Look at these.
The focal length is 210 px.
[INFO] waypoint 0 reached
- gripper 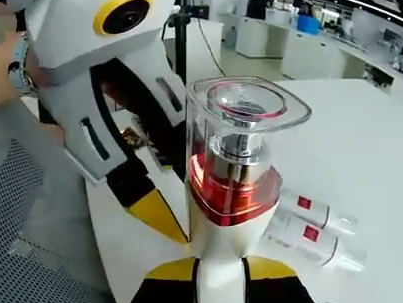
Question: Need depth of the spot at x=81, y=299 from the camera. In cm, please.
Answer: 13 cm

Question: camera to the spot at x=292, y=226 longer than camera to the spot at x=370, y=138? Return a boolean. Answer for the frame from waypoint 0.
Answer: false

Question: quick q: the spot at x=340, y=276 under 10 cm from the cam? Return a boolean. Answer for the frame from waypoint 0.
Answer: false

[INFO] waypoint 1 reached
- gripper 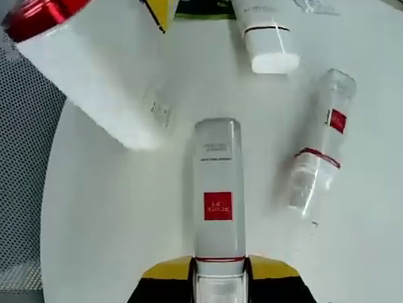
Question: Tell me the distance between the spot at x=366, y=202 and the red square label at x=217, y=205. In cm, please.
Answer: 12 cm

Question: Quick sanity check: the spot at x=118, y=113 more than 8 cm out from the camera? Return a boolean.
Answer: true

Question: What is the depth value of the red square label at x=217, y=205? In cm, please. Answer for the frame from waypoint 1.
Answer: 10 cm

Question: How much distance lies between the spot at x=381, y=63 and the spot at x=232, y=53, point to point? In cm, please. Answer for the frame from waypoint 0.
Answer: 250 cm

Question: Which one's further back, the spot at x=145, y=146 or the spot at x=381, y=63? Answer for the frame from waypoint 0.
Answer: the spot at x=381, y=63

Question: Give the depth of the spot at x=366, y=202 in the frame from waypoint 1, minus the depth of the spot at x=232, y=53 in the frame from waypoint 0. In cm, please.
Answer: -337 cm

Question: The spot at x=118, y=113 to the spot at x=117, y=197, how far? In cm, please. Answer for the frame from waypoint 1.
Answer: 7 cm

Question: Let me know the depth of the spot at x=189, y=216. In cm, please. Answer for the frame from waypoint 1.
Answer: 14 cm

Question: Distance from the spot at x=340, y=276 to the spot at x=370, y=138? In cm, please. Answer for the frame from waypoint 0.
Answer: 35 cm

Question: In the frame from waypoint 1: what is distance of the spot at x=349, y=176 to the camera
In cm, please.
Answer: 13 cm

